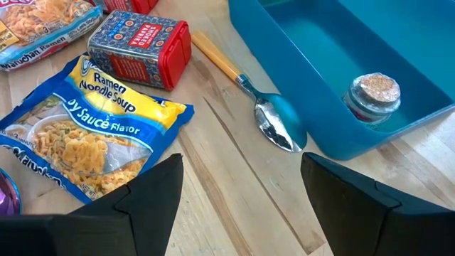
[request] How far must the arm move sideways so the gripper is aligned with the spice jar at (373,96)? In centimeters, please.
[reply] Right by 9.9 cm.
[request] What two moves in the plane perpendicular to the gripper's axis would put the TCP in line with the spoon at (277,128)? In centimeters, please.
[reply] Right by 3.7 cm; down by 2.2 cm.
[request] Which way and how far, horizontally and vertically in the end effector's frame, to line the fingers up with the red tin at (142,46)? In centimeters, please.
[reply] Left by 9.0 cm; up by 5.0 cm.
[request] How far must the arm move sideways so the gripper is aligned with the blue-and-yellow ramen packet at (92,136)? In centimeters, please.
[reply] Left by 11.5 cm.
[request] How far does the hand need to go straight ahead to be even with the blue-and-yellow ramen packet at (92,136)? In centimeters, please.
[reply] 7.0 cm.
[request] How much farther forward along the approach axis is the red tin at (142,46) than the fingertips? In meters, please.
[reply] 0.135 m.
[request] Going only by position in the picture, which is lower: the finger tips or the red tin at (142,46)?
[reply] The finger tips.
